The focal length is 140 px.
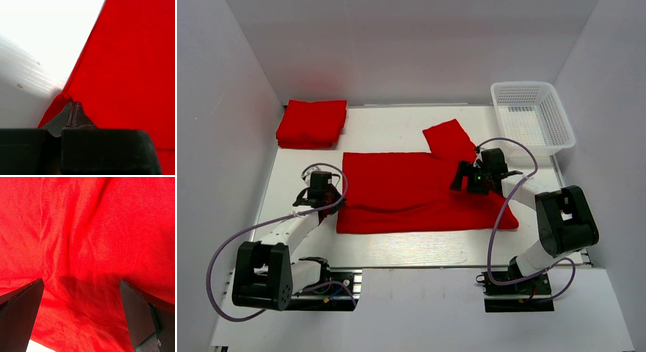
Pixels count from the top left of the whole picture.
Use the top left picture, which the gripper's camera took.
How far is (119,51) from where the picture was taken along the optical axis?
0.595 ft

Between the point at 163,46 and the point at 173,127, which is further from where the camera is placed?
the point at 173,127

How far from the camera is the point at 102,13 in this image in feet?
0.512

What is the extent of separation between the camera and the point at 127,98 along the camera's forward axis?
21.0 cm

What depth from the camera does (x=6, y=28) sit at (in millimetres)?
124

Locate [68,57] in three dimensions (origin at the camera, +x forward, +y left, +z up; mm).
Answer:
(155, 21, 33)

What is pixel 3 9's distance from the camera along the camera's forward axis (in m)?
0.120

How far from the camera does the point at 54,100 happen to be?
0.532ft

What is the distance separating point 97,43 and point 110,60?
0.028m

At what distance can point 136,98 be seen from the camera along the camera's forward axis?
0.711 feet

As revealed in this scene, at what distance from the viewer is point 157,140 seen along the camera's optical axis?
265 mm

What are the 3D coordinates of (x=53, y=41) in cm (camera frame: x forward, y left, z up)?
(14.4, 3.4, 4.7)

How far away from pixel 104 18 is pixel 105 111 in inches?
4.61

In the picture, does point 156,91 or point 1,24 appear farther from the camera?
point 156,91

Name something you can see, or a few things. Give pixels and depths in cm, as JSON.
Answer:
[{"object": "red cloth", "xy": [137, 65], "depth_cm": 19.9}]

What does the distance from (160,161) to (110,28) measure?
0.891 feet

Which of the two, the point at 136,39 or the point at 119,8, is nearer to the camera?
the point at 119,8

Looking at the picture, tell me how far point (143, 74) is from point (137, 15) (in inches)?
3.11
